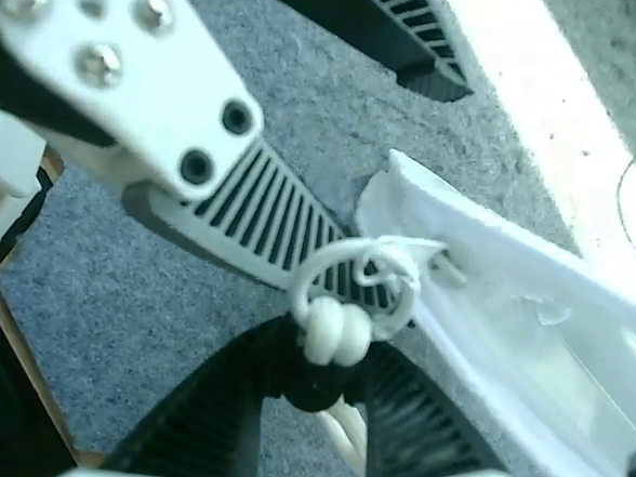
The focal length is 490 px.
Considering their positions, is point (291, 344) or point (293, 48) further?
point (293, 48)

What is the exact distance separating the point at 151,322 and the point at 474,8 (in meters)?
0.279

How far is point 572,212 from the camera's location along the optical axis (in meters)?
0.312

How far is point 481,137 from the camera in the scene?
307 mm

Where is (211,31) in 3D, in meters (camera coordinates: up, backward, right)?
(0.118, -0.284, -0.061)

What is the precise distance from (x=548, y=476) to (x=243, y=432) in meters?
0.261

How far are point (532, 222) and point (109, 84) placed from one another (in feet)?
0.958

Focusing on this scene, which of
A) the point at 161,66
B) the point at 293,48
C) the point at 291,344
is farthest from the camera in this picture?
the point at 293,48

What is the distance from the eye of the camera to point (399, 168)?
28.4cm

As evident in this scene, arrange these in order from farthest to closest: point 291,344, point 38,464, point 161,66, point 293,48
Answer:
point 293,48 → point 38,464 → point 291,344 → point 161,66

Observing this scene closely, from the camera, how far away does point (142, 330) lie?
0.252 metres

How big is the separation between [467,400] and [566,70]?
23.0 cm

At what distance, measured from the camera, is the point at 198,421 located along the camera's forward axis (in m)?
0.090

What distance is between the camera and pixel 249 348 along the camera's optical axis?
11.4cm

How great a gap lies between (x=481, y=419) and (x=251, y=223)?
0.796ft

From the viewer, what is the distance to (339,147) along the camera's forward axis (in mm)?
287

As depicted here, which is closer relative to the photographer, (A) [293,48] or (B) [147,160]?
(B) [147,160]

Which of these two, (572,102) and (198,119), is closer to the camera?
(198,119)

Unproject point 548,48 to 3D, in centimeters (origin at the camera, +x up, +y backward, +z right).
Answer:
(13.0, -32.7, 15.7)

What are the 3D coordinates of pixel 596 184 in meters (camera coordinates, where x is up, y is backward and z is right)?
(0.036, -0.318, 0.186)

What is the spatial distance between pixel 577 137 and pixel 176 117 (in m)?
0.322

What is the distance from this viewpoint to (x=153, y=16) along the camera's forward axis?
66 millimetres

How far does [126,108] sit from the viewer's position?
64mm
